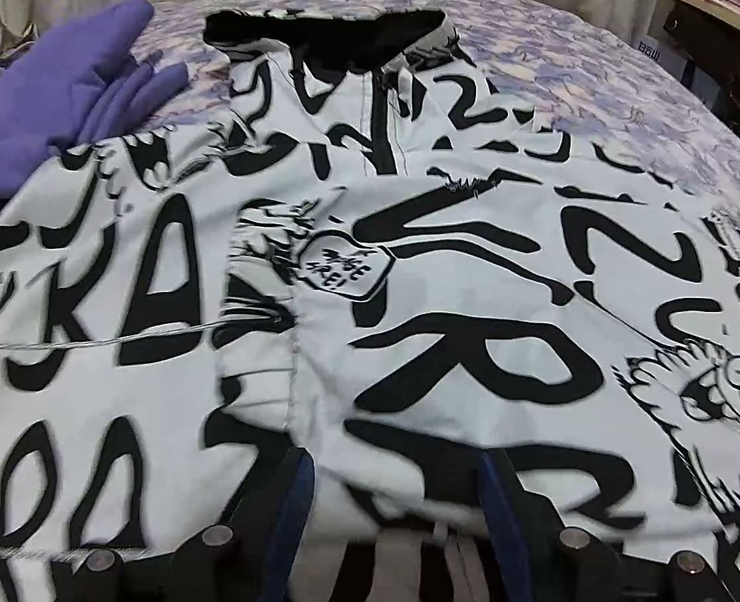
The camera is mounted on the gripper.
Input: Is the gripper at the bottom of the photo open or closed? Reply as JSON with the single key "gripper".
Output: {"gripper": "open"}
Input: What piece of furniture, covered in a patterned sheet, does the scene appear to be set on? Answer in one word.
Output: Bed
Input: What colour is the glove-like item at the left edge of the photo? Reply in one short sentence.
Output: It is purple.
Input: Report the depth value at the point at (155, 150). Tell me briefly.
Output: Roughly 24.1 cm.
